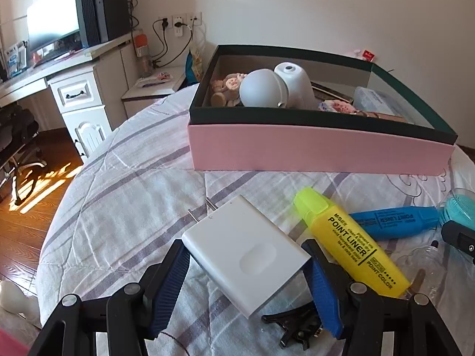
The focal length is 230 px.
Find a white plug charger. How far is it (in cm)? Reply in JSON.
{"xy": [245, 256], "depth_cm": 9.6}
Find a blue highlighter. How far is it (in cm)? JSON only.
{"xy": [396, 223], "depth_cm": 14.5}
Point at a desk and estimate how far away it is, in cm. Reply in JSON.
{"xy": [74, 82], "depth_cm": 73.0}
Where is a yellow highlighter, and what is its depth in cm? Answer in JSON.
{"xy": [352, 241], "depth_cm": 12.2}
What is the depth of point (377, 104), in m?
0.234
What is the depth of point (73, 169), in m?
1.240
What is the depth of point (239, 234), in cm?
10.2
